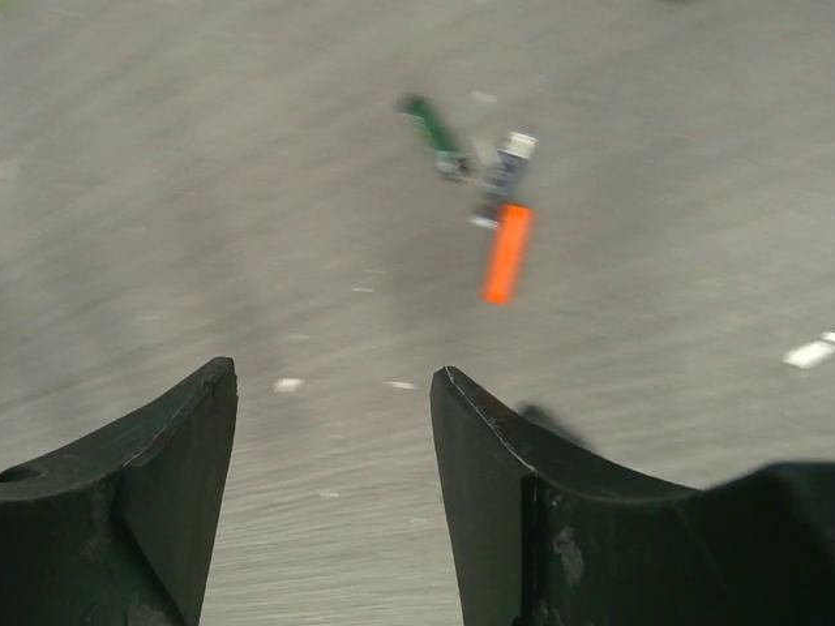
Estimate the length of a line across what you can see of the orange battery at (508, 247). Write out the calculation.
Physical size ≈ 4.3 cm
Edges: (495, 302), (519, 206)
Size in the image = sqrt((519 - 495)^2 + (302 - 206)^2) = 99 px
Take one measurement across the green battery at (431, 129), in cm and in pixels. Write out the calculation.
Physical size ≈ 4.7 cm
Edges: (409, 95), (462, 178)
Size in the image = sqrt((462 - 409)^2 + (178 - 95)^2) = 98 px
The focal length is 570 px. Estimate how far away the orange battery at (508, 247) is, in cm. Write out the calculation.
Distance = focal length * physical size / size in the image = 570 * 4.3 / 99 = 24.8 cm
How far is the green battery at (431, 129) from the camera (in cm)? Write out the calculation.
Distance = focal length * physical size / size in the image = 570 * 4.7 / 98 = 27.3 cm
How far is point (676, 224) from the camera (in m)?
0.224
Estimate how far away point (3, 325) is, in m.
0.396
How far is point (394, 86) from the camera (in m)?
0.263
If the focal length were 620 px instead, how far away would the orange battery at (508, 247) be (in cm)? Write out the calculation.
Distance = focal length * physical size / size in the image = 620 * 4.3 / 99 = 26.9 cm
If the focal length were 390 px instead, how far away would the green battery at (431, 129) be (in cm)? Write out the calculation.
Distance = focal length * physical size / size in the image = 390 * 4.7 / 98 = 18.7 cm
